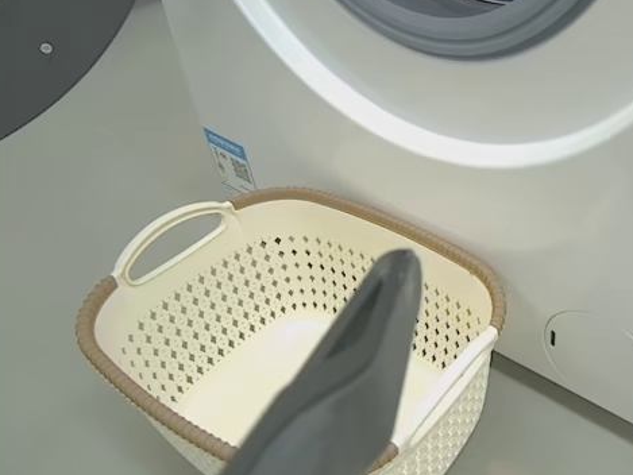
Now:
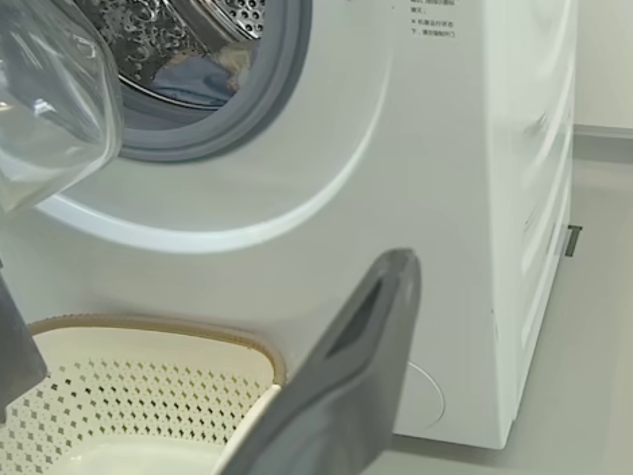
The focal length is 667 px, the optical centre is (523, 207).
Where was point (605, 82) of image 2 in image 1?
out of view
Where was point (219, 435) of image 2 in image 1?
[419, 345]
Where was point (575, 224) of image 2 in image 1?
out of view
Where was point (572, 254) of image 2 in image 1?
out of view
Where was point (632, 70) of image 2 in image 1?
out of view
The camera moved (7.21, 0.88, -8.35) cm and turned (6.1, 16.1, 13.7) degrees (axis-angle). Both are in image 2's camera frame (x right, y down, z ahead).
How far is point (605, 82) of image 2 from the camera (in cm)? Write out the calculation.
Same point in image 1: out of view, so can't triangulate
Estimated depth ~ 107.1 cm
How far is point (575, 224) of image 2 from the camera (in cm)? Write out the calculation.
Same point in image 1: out of view, so can't triangulate
Estimated depth ~ 98.4 cm
